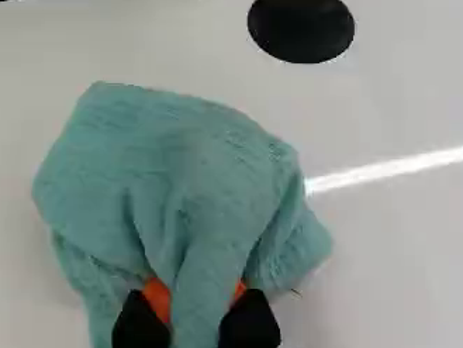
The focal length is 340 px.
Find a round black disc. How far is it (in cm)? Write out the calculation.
Position in the image: (299, 23)
Edge pixels: (248, 23), (353, 23)
Apparent span = 353 - 248 = 105 px
Real span ≈ 9.0 cm
Depth = focal length × real span / apparent span = 340 × 9.0 / 105 = 29.1 cm
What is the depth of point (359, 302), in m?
0.209
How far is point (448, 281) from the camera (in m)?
0.213
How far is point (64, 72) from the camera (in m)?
0.274
